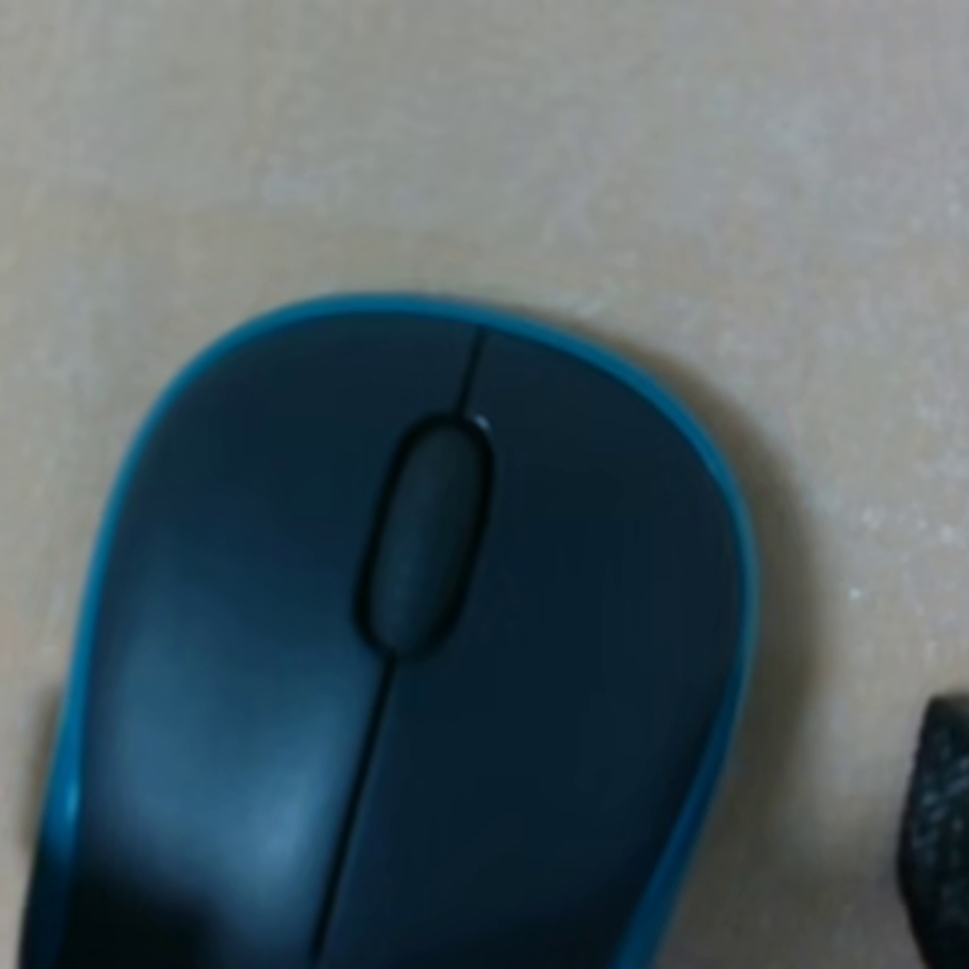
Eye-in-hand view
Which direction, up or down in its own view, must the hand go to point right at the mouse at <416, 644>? up
